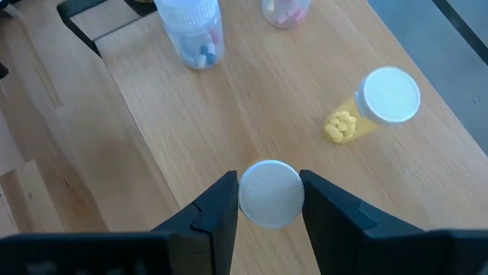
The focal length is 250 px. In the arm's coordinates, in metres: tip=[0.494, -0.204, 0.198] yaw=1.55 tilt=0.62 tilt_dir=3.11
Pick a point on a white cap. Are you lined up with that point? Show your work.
White cap: at (271, 193)
Spot straight below the gripper: (273, 180)
Error right in the image ≈ -0.002 m
Error up in the image ≈ -0.006 m
Image right, in the arm's axes = (cos(yaw), sin(yaw)) = (cos(1.55), sin(1.55)) = (0.021, 1.000)
Image up, in the arm's axes = (-sin(yaw), cos(yaw)) = (-1.000, 0.021)
Move = error right · image right + error up · image up = -0.002 · (0.021, 1.000) + (-0.006) · (-1.000, 0.021) = (0.006, -0.002) m
Target = tip + move = (0.494, -0.204) + (0.006, -0.002) = (0.500, -0.206) m
Length of the move = √(0.006² + (-0.002)²) = 0.006 m
Lined up (within 0.02 m)? 0.006 < 0.02, so yes
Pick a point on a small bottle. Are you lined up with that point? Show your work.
Small bottle: at (383, 104)
Spot straight below the gripper: (273, 180)
Error right in the image ≈ 0.048 m
Error up in the image ≈ 0.032 m
Image right, in the arm's axes = (cos(yaw), sin(yaw)) = (cos(1.55), sin(1.55)) = (0.021, 1.000)
Image up, in the arm's axes = (-sin(yaw), cos(yaw)) = (-1.000, 0.021)
Move = error right · image right + error up · image up = 0.048 · (0.021, 1.000) + 0.032 · (-1.000, 0.021) = (-0.031, 0.049) m
Target = tip + move = (0.494, -0.204) + (-0.031, 0.049) = (0.463, -0.155) m
Length of the move = √((-0.031)² + 0.049²) = 0.058 m
Lined up (within 0.02 m)? 0.058 ≥ 0.02, so no
